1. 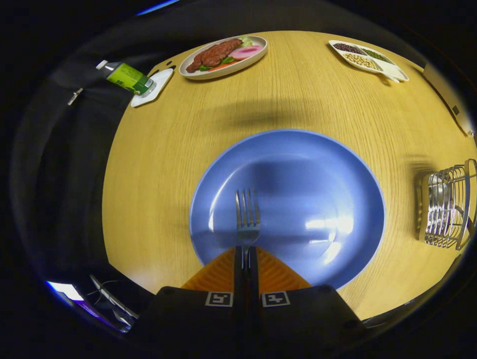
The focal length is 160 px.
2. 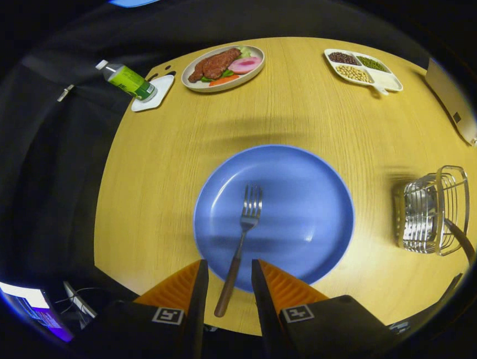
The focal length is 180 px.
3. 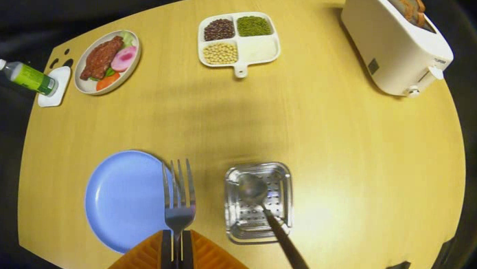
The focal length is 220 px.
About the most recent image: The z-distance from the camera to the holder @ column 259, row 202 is 28.7 cm.
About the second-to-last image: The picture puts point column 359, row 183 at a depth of 20.5 cm.
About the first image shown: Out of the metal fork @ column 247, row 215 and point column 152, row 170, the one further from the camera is point column 152, row 170.
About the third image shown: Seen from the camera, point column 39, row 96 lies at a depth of 48.2 cm.
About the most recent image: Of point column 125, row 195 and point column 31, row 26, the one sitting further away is point column 31, row 26.
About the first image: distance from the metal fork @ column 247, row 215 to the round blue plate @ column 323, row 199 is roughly 8.3 cm
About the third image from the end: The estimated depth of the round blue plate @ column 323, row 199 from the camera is 15.0 cm.
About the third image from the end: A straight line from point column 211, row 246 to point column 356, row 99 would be 29.2 cm long.
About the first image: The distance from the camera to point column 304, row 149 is 16.0 cm.
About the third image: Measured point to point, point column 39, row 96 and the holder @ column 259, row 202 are 70.6 cm apart.
